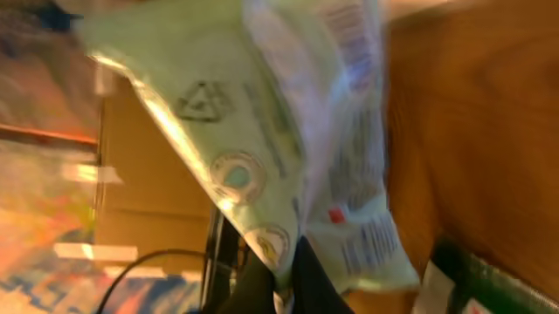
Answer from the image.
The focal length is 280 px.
A string stretched from the spot at (177, 252) to the spot at (76, 236) would measure 30.0 centimetres.
Checking the spot at (16, 196) against the spot at (396, 144), the one with less depth is the spot at (396, 144).
Measured from the camera, the closer of the spot at (435, 134) and the spot at (173, 249) is the spot at (435, 134).
From the viewpoint of this photo, the spot at (76, 236) is 84.8 centimetres away.
